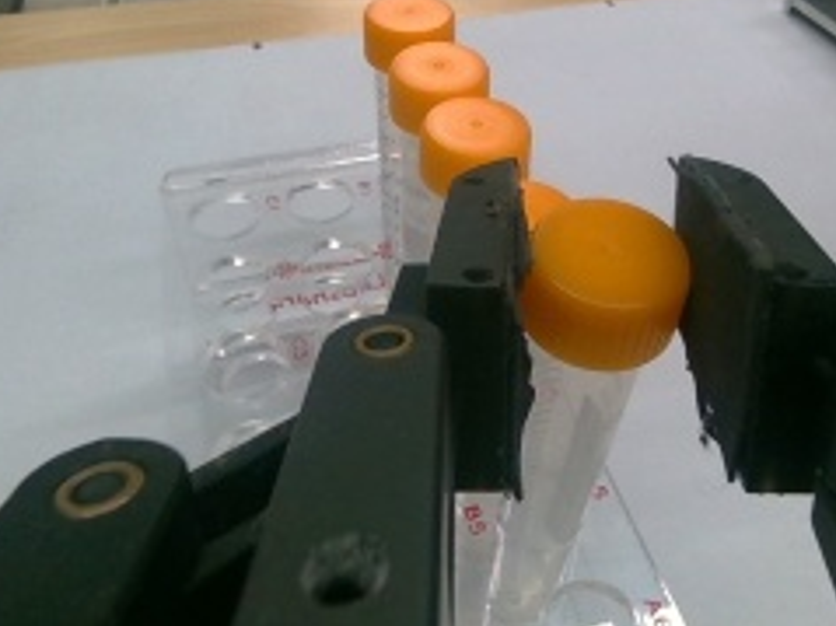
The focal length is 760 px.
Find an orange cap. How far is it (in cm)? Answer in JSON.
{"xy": [442, 71], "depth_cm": 15.4}
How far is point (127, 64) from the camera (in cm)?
36.3
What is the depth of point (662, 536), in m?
0.210
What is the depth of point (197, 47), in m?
0.417
